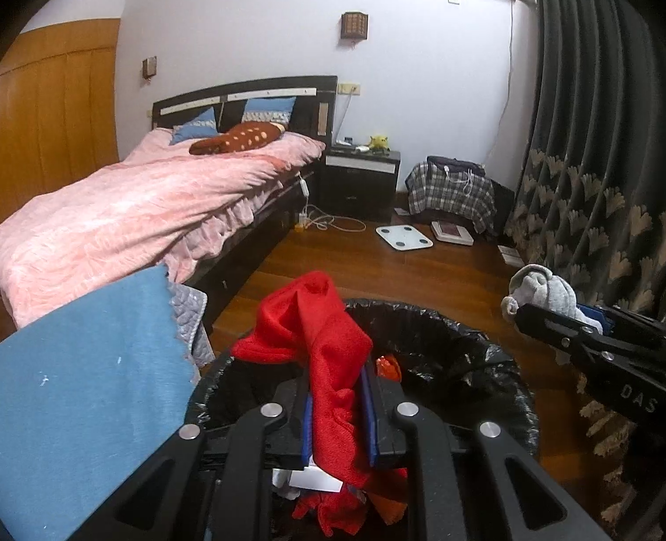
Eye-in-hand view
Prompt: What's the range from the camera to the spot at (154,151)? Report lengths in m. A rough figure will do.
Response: It's about 1.68 metres away.

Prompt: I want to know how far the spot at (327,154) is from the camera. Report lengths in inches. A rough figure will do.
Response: The depth is 65 inches.

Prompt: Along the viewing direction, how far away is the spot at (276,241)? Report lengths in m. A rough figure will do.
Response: Somewhere near 1.47 metres.

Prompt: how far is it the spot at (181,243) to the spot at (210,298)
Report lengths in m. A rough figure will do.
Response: They're about 0.25 metres apart.

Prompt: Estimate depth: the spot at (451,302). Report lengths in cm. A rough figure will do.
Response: 117 centimetres or so.

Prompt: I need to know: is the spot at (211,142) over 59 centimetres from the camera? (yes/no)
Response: yes

